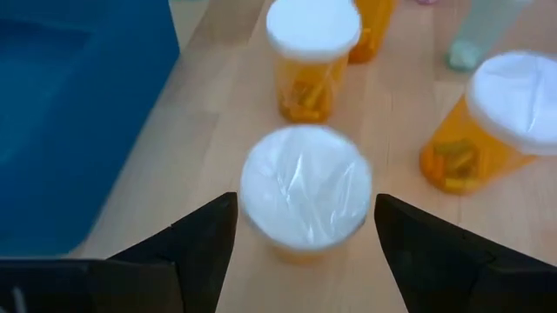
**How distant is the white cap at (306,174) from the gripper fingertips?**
1.7 centimeters

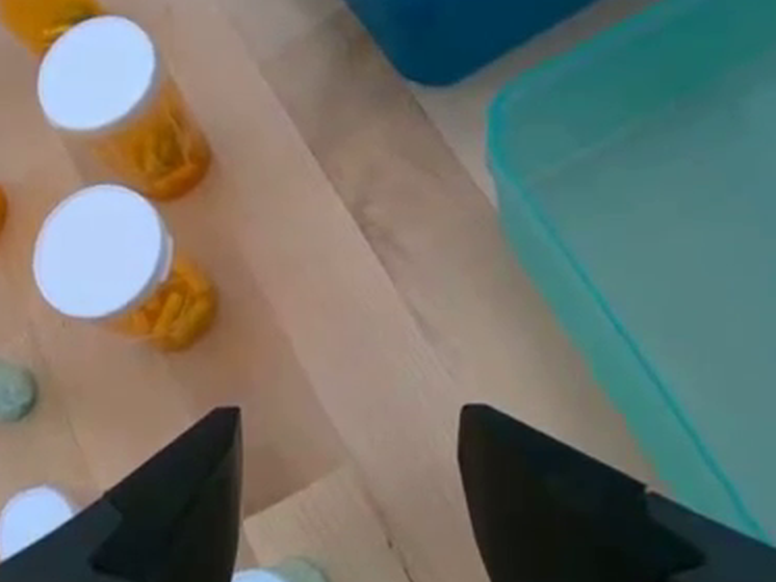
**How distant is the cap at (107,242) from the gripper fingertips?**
12.4 centimeters

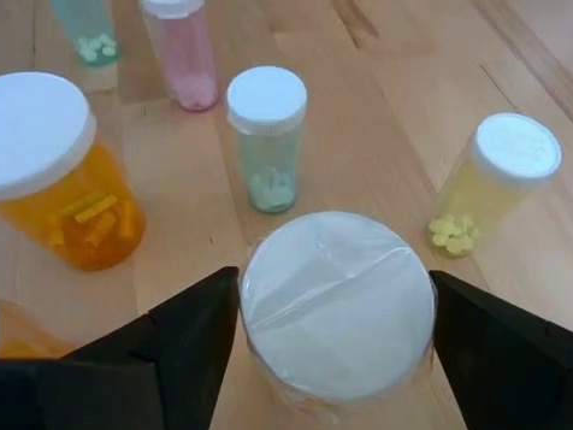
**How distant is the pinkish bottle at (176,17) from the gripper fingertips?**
13.1 centimeters

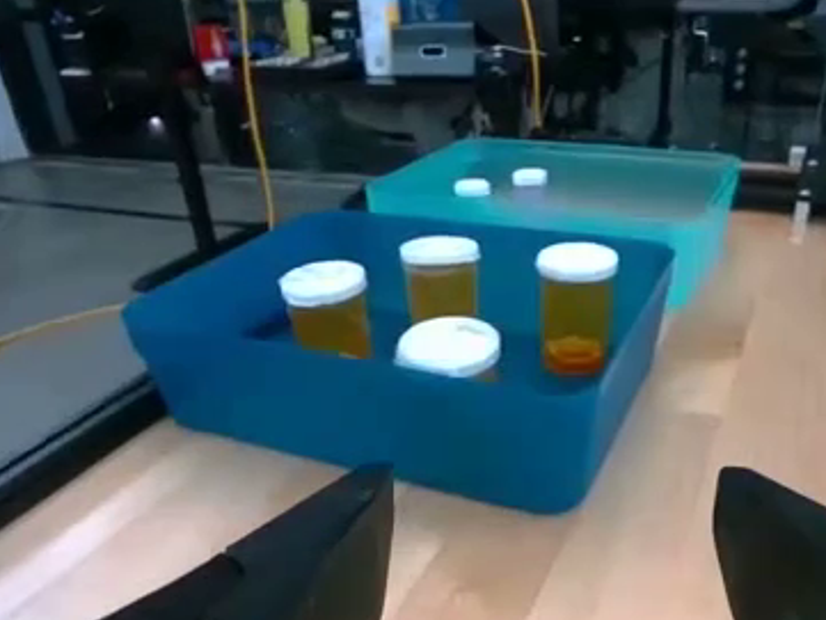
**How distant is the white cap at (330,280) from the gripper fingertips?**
30.9 centimeters

